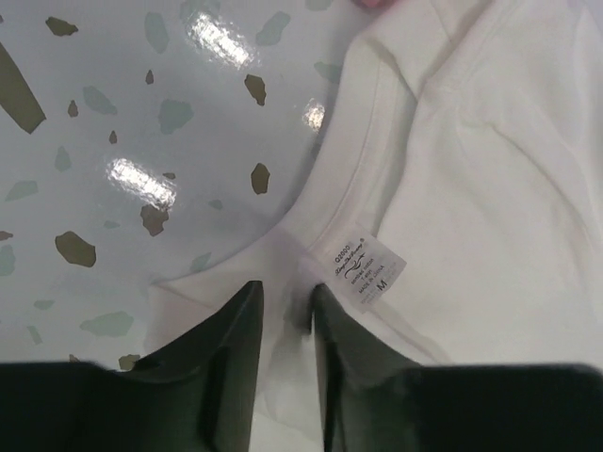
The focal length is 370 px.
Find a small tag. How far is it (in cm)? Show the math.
Pixel: (363, 267)
Endpoints: (335, 247), (387, 289)
Size in pixels = sqrt((387 - 335)^2 + (289 - 247)^2) = 67 px
Physical size: about 3.2 cm
Distance from the camera = focal length * physical size / size in pixels = 370 * 3.2 / 67 = 17.7 cm
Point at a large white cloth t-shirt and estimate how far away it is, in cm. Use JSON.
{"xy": [462, 151], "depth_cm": 17.2}
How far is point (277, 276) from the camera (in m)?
0.178
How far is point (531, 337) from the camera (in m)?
0.217
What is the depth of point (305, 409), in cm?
20.2
